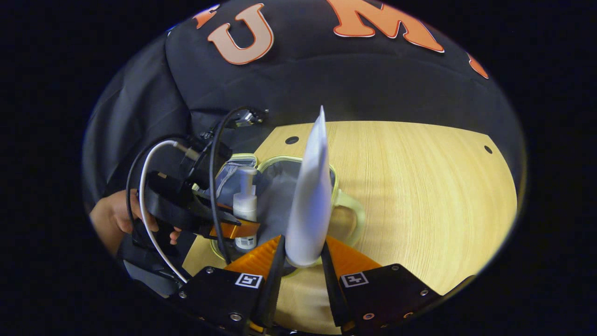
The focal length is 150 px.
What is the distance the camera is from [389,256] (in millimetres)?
205

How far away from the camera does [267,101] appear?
555mm

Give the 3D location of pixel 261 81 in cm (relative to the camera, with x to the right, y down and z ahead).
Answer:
(-14.7, -39.4, 45.9)

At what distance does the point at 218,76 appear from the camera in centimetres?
43.6

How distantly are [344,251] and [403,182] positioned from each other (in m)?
0.311

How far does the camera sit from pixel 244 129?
2.043 feet

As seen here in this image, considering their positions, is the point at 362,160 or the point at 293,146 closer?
the point at 362,160

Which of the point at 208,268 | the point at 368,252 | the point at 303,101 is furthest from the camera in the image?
the point at 303,101

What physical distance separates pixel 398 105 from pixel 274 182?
21.14 inches

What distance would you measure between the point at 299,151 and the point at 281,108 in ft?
0.767

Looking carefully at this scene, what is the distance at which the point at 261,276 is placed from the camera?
0.227 ft

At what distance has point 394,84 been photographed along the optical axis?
0.333m

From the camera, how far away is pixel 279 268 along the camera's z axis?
0.295 ft

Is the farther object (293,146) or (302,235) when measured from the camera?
(293,146)

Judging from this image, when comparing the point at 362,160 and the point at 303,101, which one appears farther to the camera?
the point at 303,101

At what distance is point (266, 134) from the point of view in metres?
0.656

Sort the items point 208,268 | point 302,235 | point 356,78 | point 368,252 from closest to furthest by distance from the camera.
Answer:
point 208,268
point 302,235
point 368,252
point 356,78

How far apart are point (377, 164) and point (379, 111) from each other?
0.263m

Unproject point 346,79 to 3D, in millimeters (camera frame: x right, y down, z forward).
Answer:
(156, -351, 387)

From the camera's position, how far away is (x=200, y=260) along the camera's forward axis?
29.5 cm

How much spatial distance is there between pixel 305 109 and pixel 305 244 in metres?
0.573

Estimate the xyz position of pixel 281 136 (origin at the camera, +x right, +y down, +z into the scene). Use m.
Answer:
(-0.080, -0.183, 0.650)

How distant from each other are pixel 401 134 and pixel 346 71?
1.046ft
